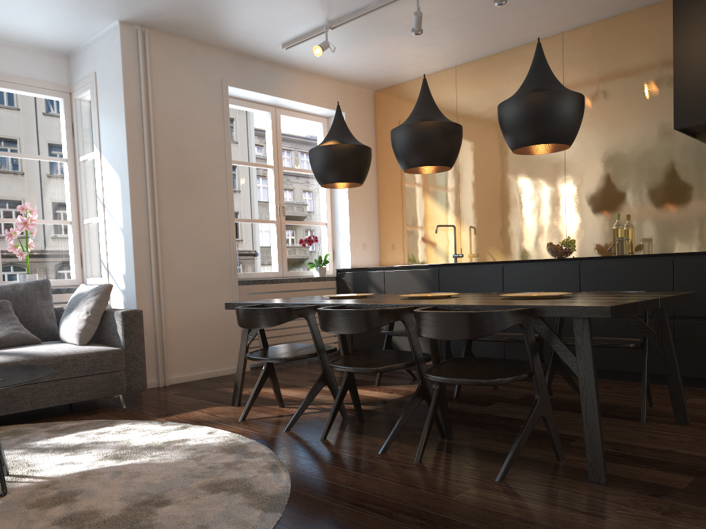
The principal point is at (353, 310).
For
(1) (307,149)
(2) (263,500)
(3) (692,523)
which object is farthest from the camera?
(1) (307,149)

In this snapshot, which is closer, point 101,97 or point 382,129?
point 101,97

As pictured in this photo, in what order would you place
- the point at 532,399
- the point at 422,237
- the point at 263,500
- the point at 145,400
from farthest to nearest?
the point at 422,237
the point at 145,400
the point at 532,399
the point at 263,500

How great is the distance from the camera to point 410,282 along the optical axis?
18.2ft

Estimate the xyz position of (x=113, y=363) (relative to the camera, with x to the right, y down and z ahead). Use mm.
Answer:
(-1559, 345, 3968)

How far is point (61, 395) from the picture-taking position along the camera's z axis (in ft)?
12.3

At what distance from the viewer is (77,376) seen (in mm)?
3819

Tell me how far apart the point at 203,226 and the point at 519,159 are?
112 inches

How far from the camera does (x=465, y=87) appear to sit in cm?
581

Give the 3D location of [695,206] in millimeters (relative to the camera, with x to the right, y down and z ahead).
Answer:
(2536, -771, 4518)

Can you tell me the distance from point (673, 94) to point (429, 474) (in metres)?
3.72

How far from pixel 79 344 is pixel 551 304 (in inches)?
119

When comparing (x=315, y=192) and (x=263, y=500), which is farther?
(x=315, y=192)

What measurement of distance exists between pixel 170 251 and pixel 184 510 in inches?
121

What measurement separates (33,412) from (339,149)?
8.66 feet

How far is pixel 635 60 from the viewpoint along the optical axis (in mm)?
4735

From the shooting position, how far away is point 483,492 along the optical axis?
228cm

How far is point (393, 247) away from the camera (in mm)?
6560

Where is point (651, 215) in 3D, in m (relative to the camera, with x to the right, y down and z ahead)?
(2.32, -0.73, 4.74)

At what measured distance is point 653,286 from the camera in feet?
13.5

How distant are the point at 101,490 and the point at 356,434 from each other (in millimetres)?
1264

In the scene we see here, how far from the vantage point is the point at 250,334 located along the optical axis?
3.93 metres

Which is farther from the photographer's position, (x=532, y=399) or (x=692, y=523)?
(x=532, y=399)
